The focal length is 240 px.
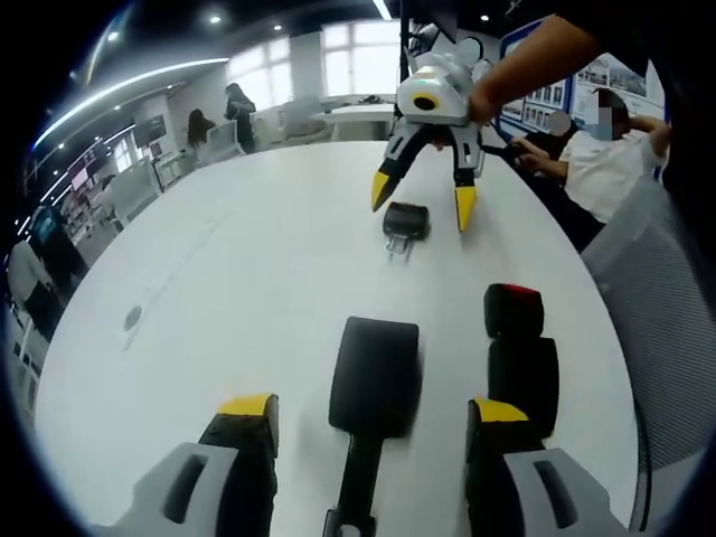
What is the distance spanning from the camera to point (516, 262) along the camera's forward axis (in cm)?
23.9

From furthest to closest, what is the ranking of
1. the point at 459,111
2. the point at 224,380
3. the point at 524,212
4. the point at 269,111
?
the point at 269,111 → the point at 524,212 → the point at 459,111 → the point at 224,380

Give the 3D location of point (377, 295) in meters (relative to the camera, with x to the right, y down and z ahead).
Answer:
(0.009, 0.008, 0.212)

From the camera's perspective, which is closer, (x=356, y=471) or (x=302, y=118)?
(x=356, y=471)

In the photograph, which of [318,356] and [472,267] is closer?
[318,356]

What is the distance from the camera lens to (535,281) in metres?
0.22

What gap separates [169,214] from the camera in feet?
1.31

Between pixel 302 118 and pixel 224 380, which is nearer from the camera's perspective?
pixel 224 380

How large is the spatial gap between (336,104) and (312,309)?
464.0 centimetres

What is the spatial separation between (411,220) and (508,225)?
0.524 ft

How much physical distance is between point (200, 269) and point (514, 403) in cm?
34.6

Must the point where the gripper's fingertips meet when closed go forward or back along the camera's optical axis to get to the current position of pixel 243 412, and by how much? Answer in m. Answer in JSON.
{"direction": "back", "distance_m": 0.032}

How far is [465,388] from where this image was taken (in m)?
0.15

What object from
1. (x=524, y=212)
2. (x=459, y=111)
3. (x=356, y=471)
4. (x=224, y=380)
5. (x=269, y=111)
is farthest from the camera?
(x=269, y=111)

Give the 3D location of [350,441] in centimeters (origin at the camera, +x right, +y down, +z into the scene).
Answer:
(-1.1, 9.7, 12.7)

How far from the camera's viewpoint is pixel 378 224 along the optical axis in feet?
0.95

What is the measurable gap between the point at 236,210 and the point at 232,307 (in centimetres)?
22.9

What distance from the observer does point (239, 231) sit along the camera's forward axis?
30.2 cm

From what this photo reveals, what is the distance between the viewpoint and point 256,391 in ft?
0.50

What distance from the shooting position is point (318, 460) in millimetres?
120

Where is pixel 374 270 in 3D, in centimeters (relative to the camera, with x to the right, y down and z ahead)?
(0.6, -1.7, 23.4)

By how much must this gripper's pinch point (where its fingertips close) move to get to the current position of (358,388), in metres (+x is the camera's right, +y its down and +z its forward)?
(-0.009, 0.001, 0.014)

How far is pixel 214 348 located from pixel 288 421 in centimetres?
9.8

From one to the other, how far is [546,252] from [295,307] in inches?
12.45

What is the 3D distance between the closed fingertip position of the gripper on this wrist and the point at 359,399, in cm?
1.5

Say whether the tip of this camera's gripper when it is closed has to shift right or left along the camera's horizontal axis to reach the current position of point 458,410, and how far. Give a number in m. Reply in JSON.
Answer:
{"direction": "right", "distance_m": 0.059}

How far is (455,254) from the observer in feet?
0.81
